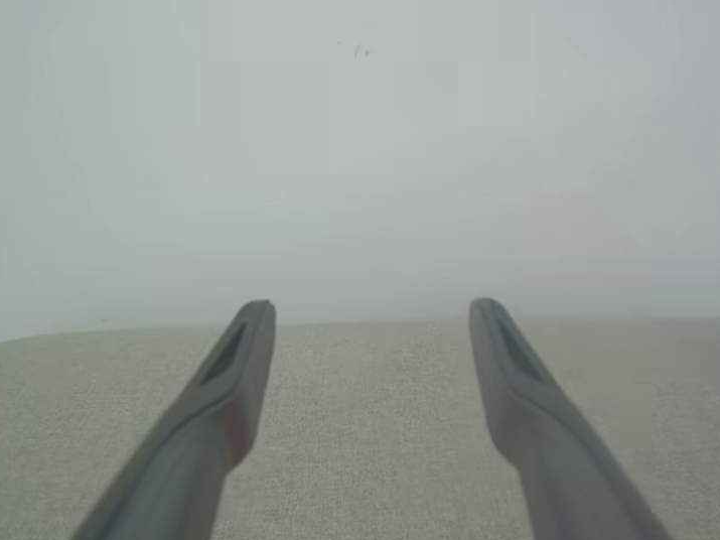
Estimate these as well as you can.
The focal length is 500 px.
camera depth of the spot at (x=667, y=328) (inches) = 18.7
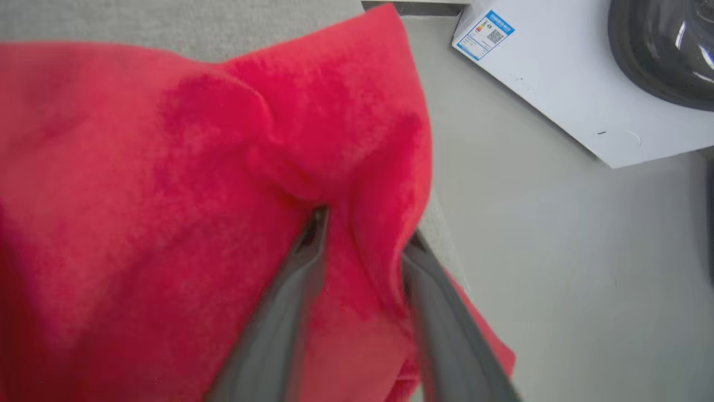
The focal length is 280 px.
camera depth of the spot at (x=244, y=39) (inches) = 5.1
